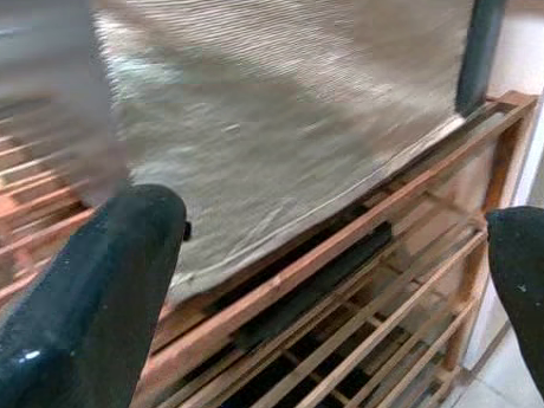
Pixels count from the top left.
Operator: distance camera point 258,149
Measure in cm. Format: JSON
Robot: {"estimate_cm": 27.4}
Operator: Estimate the distance from the camera to point 142,140. Measure in cm. Format: JSON
Robot: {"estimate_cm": 23.1}
Operator: Find the depth of point 377,322. Measure in cm. Format: JSON
Robot: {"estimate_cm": 55.9}
Operator: How far does point 206,303 lie from the point of view of this shot? Measure in cm. Format: JSON
Robot: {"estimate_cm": 30.8}
Operator: Please tell me the depth of point 193,270 as seen from the camera. Measure in cm. Format: JSON
Robot: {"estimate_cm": 28.4}
Operator: Which has more distance from the camera: point 261,62 or point 542,386? Format: JSON
Robot: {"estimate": "point 261,62"}
Operator: I need the actual distance from point 258,149 to point 377,322, not the on-screen one. Measure in cm. Format: JSON
Robot: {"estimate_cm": 35.6}
